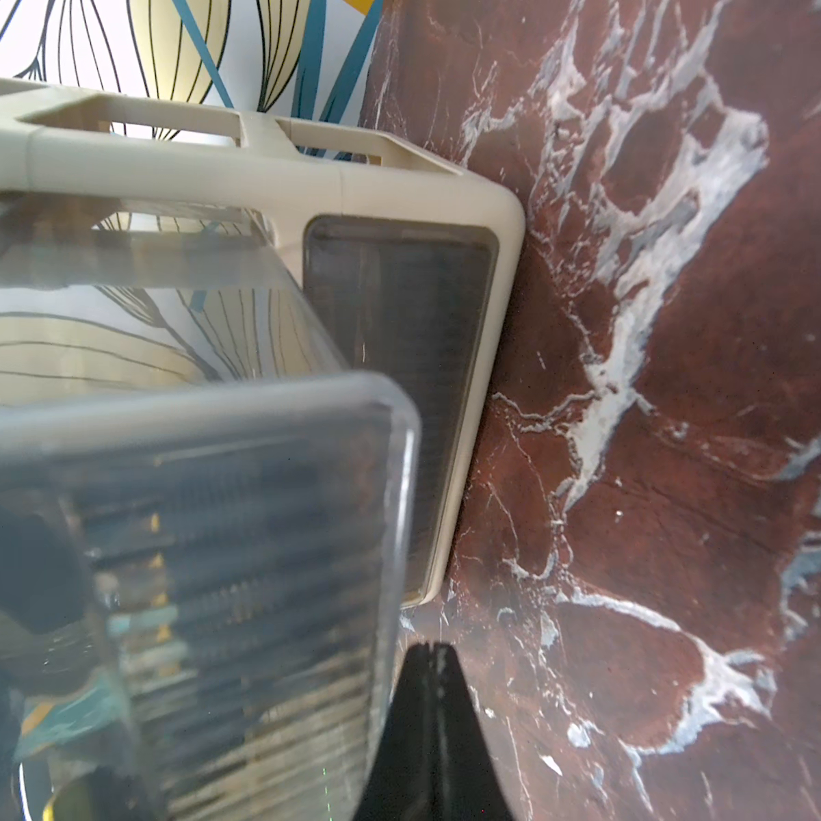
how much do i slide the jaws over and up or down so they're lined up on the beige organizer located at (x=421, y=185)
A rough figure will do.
left 0 centimetres, up 8 centimetres
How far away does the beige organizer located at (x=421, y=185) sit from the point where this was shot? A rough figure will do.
about 14 centimetres
